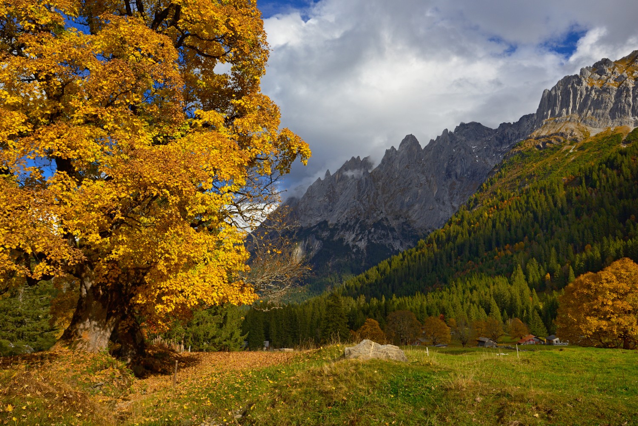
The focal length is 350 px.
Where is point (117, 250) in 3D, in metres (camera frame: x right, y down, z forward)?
(-7.39, 1.35, 12.91)

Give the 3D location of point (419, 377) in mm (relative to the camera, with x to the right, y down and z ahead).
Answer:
(3337, 5484, 11750)

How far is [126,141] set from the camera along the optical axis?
13.5 meters

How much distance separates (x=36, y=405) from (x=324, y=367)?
8.54m

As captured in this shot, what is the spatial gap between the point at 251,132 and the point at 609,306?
163 feet

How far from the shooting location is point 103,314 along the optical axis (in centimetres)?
1575

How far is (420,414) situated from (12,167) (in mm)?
15045

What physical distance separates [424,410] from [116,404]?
10518 mm

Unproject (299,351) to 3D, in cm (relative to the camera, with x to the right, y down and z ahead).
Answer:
(-124, 866, 2203)

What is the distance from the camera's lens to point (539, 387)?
38.6 feet

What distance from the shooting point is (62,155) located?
1291 centimetres

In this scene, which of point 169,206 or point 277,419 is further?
point 169,206

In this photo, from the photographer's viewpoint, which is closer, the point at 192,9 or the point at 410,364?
the point at 410,364

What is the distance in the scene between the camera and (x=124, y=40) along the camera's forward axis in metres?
14.9

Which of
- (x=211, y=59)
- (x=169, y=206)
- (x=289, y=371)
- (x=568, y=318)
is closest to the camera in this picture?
(x=169, y=206)

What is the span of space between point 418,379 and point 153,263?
10.6 meters

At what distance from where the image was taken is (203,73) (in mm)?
18797

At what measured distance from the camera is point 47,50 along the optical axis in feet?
42.4

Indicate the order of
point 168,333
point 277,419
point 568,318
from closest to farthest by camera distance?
point 277,419 < point 168,333 < point 568,318

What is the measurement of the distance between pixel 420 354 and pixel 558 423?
8.35 meters

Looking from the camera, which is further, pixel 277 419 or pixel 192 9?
pixel 192 9

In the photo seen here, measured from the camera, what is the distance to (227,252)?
1534cm

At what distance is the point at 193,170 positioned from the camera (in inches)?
485
